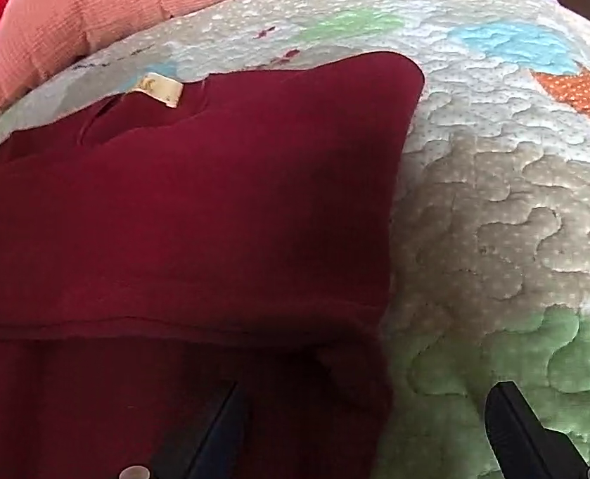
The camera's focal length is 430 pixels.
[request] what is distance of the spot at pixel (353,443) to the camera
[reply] The spot at pixel (353,443) sits about 12.0 centimetres away.
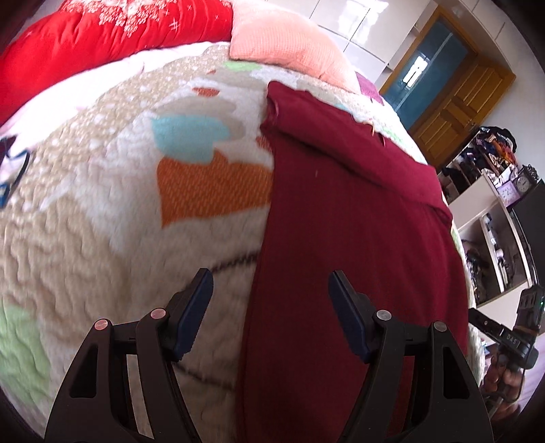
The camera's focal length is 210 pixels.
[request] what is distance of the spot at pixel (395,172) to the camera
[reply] The spot at pixel (395,172) sits about 27.4 centimetres away.
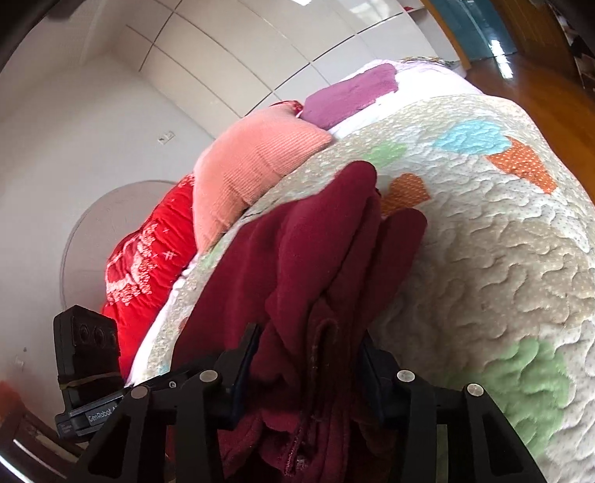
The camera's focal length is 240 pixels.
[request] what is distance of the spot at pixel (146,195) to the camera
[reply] The spot at pixel (146,195) sits about 159.0 centimetres away.
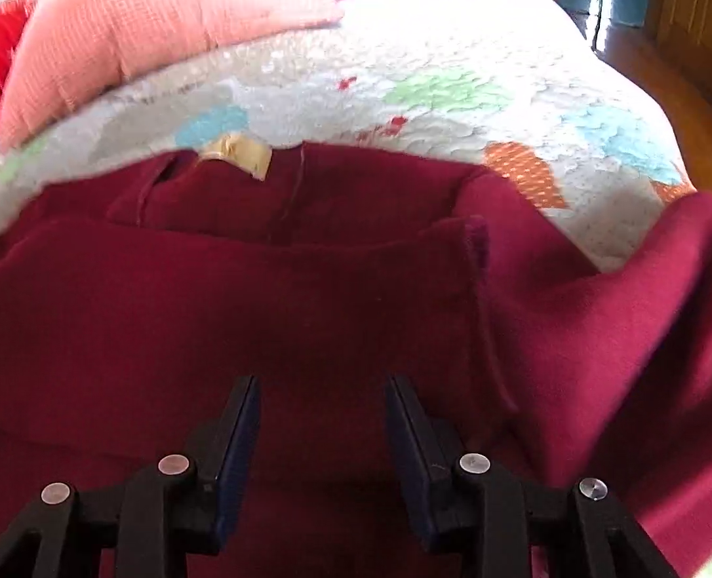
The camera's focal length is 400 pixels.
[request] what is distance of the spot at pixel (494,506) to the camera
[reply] The spot at pixel (494,506) sits about 6.6 centimetres away.
